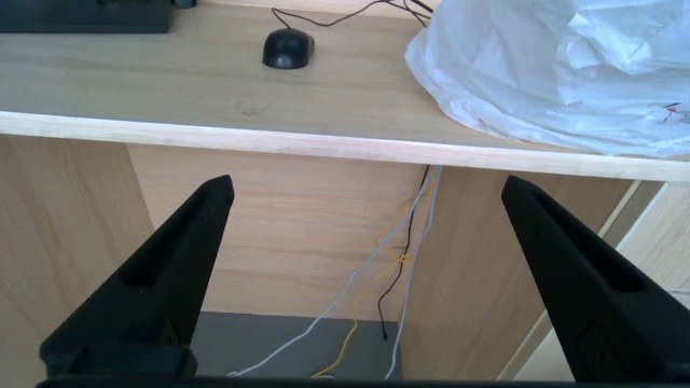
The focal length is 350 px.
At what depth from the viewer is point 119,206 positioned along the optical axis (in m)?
0.813

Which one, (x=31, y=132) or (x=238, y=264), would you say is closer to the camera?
(x=31, y=132)

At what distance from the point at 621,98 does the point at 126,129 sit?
0.355 metres

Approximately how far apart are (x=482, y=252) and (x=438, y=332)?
29.5cm

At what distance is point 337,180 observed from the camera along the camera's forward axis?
864mm

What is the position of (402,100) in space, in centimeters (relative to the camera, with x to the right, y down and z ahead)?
(5.8, -9.8, 34.0)

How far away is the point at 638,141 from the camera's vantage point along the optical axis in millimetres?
262

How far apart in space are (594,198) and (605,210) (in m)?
0.018

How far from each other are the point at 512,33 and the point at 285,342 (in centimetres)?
109.0

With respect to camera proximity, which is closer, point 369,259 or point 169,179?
point 169,179

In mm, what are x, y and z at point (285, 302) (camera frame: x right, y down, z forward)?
(-190, 333, 1174)

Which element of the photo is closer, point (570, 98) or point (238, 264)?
point (570, 98)

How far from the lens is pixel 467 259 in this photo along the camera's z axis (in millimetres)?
664

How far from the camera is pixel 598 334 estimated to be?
81mm

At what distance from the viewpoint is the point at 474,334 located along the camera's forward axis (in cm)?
62.1

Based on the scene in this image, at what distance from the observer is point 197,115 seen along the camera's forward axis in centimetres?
28.3

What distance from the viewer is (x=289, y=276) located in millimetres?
1090

